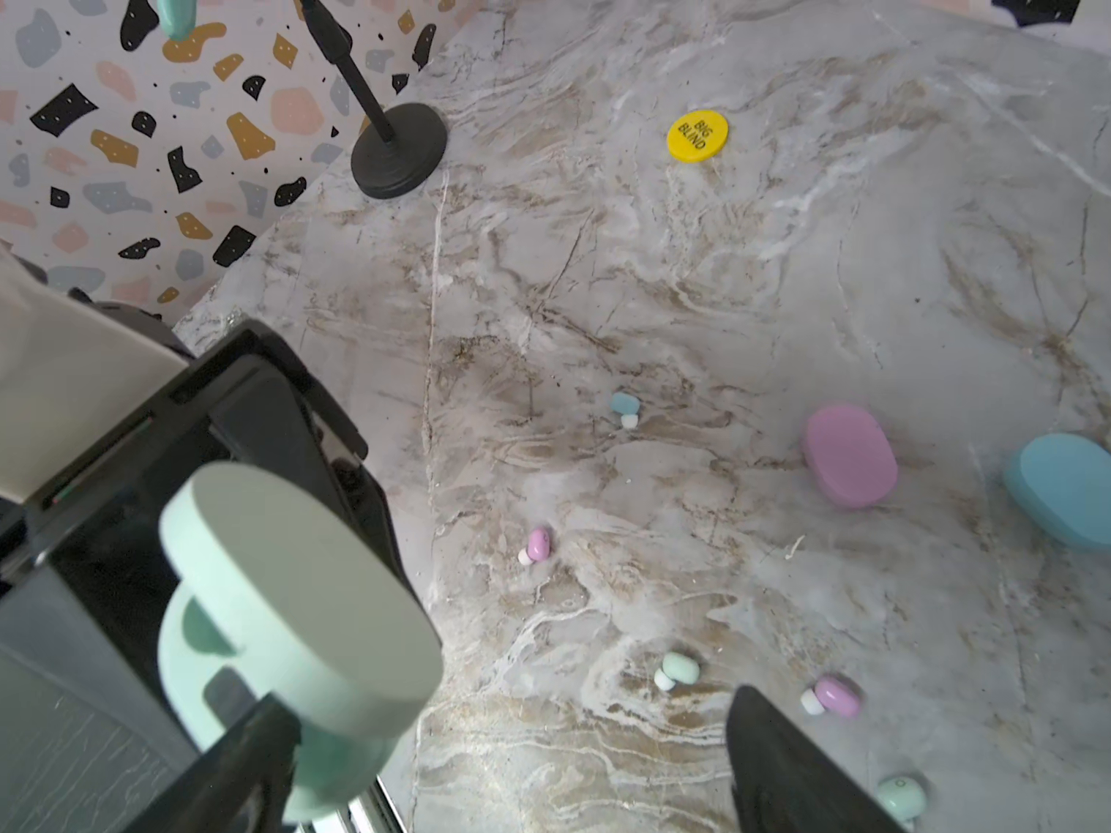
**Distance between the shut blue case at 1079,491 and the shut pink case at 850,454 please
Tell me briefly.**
Around 4.1 inches, point to point.

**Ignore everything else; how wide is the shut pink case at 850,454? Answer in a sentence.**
I'd estimate 1.8 inches.

